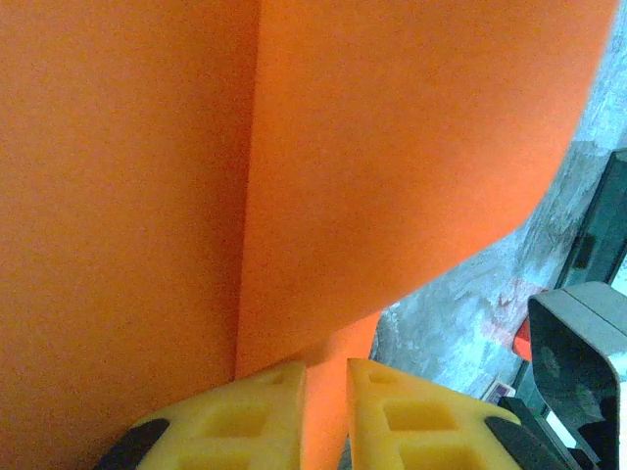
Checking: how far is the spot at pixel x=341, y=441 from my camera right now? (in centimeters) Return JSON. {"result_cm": 12.4}
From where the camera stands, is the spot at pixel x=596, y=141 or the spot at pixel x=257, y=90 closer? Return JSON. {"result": "spot at pixel x=257, y=90"}
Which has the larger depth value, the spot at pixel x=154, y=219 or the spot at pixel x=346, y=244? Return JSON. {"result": "spot at pixel x=346, y=244"}
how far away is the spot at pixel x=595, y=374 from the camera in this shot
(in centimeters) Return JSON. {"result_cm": 10.0}
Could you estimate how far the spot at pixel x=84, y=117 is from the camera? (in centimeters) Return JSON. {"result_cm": 4.5}
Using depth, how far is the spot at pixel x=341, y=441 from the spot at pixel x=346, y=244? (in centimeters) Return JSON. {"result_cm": 7.5}
